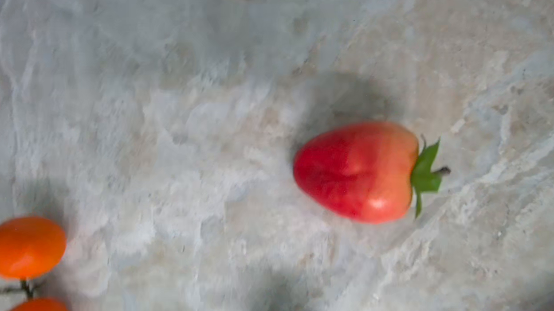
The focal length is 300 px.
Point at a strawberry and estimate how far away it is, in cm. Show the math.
Pixel: (356, 172)
Edges: (306, 143), (423, 192)
Size in pixels = √((423 - 306)² + (192 - 143)²) = 127 px
Actual size ≈ 7.4 cm
Depth = focal length × actual size / size in pixels = 300 × 7.4 / 127 = 17.5 cm
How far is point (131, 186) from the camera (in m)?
0.228
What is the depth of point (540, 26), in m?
0.200
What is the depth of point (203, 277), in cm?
22.3
